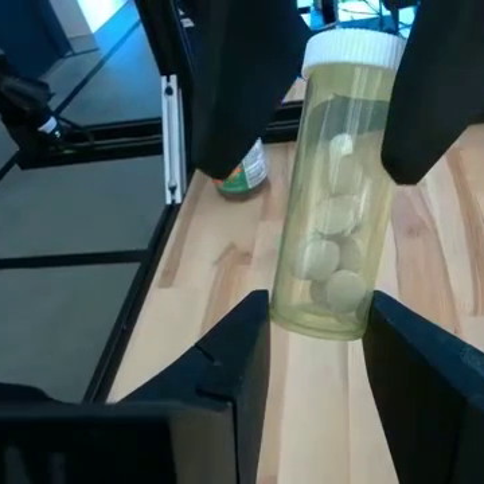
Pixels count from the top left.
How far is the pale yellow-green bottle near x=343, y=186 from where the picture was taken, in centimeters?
Around 8.9 centimeters

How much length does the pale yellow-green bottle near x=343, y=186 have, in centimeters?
Around 6.3 centimeters

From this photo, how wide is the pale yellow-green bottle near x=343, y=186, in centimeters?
Around 2.2 centimeters

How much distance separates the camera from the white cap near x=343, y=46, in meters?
Around 0.088 meters

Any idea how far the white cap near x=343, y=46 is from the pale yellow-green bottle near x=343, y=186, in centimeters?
Around 2.8 centimeters

